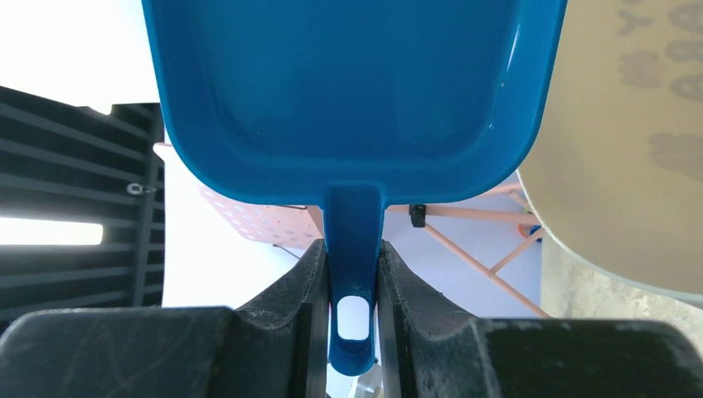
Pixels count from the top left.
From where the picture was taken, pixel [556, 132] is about 0.163 m away.
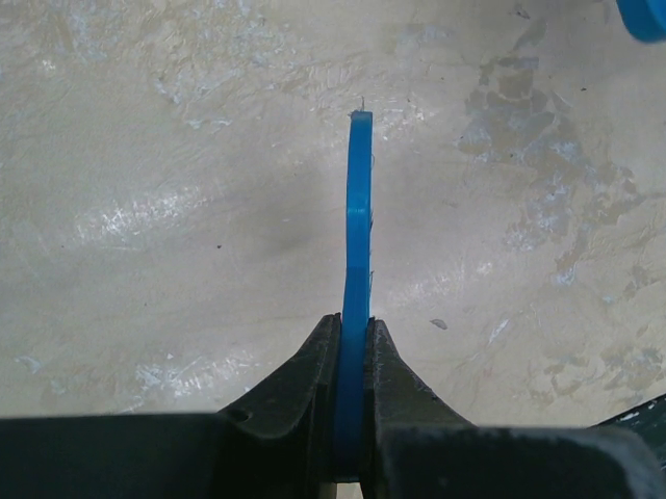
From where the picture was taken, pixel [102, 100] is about 0.289 m away.
